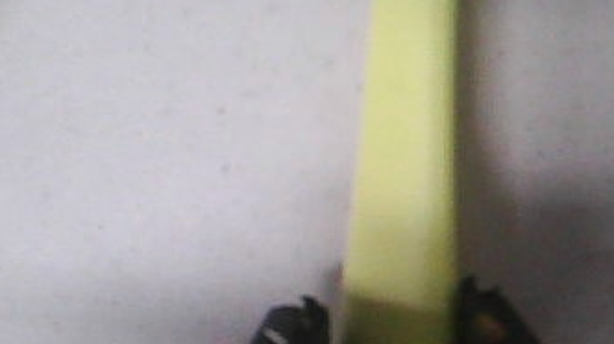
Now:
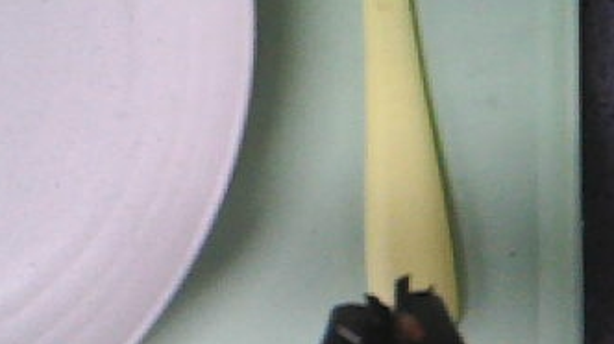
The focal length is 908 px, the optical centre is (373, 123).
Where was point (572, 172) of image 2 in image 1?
out of view
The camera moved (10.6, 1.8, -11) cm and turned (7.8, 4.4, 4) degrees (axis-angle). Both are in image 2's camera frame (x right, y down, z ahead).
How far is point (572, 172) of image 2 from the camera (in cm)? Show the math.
Match in image 1: out of view, so can't triangulate
Depth by eye ≈ 22.1 cm
